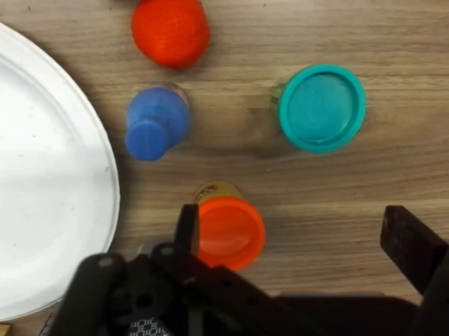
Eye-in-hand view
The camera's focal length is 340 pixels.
quick check: the white plate or the orange lid at pixel (x=231, y=223) closer to cam?
1. the white plate 2. the orange lid
=> 2
